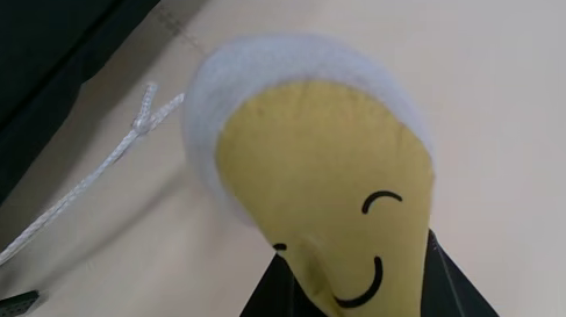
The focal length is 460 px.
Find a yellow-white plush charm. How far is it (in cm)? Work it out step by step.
Position in the image: (302, 131)
Edges: (278, 253), (431, 150)
Size in pixels = √((431 - 278)² + (253 - 150)²) = 184 px
Real size ≈ 2.5 cm
Distance from the camera = focal length · real size / size in pixels = 460 · 2.5 / 184 = 6.2 cm
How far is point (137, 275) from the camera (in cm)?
11.2
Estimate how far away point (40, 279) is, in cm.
10.6
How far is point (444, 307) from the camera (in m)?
0.068
